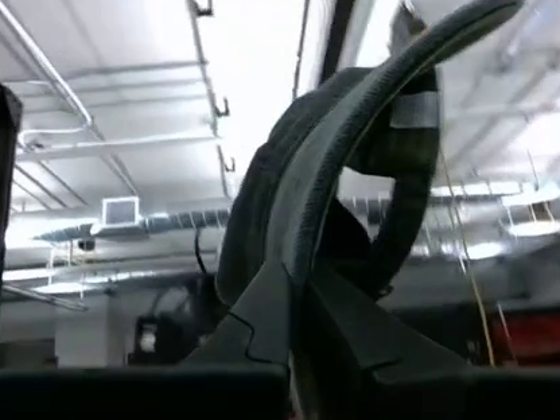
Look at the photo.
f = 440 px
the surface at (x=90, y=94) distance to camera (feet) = 9.6
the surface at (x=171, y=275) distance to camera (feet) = 18.8
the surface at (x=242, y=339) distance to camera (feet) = 0.2
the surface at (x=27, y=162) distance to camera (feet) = 11.8
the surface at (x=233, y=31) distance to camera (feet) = 8.2
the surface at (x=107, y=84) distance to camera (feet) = 9.3
